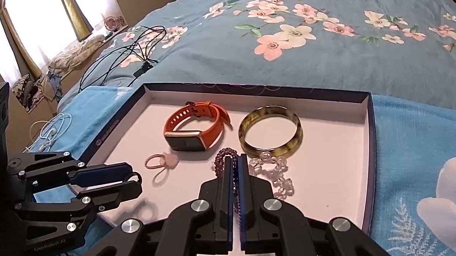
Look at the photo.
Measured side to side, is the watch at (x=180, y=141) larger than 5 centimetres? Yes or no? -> yes
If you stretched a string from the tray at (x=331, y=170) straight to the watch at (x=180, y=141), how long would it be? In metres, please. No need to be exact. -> I get 0.14 metres.
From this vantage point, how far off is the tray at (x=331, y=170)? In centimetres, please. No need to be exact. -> Looks like 17 centimetres.
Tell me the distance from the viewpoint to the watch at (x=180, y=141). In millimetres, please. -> I'd estimate 217 millimetres.
